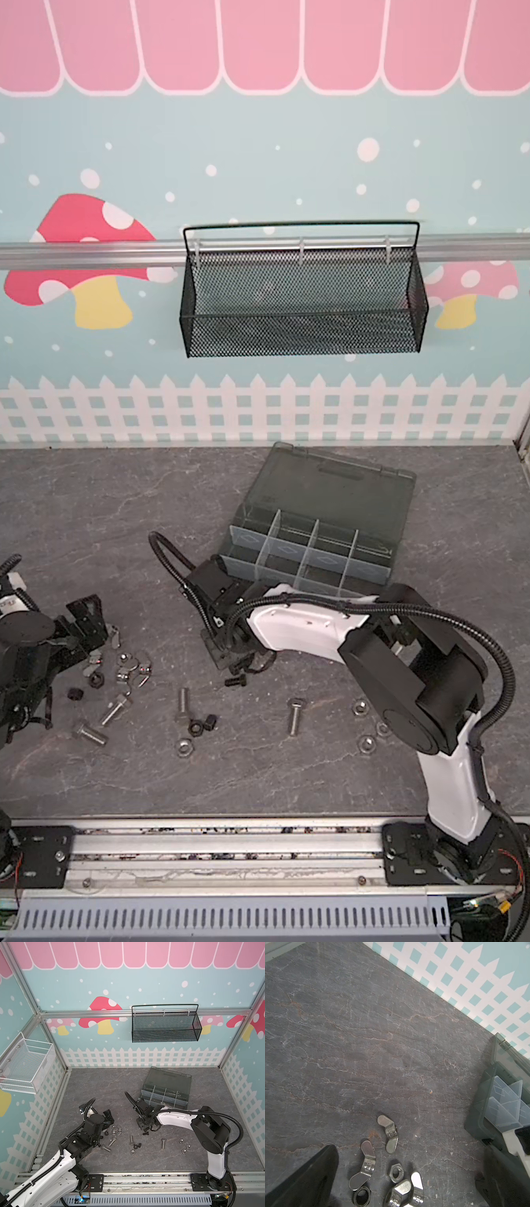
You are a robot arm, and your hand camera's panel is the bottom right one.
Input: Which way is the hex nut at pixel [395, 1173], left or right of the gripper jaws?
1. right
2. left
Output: 2.
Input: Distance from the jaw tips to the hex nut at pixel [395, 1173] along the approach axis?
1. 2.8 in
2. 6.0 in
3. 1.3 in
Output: 1.
